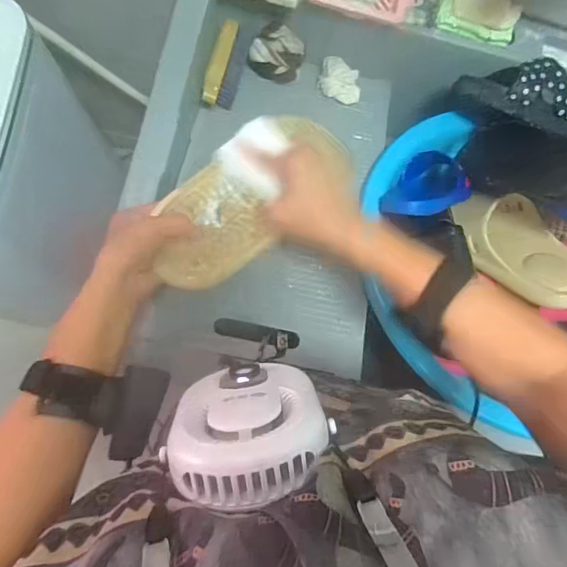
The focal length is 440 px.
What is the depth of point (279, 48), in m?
0.582
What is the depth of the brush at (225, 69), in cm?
58.5
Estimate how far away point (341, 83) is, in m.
0.619
